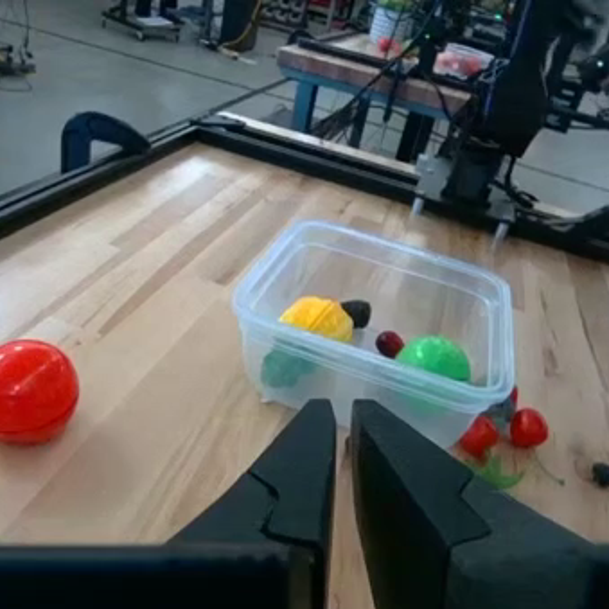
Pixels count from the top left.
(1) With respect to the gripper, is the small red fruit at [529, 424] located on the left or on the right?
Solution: Easy: right.
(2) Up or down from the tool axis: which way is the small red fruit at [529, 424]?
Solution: It's down in the gripper's frame.
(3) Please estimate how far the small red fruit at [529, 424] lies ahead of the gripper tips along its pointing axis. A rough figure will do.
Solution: 0.24 metres forward.
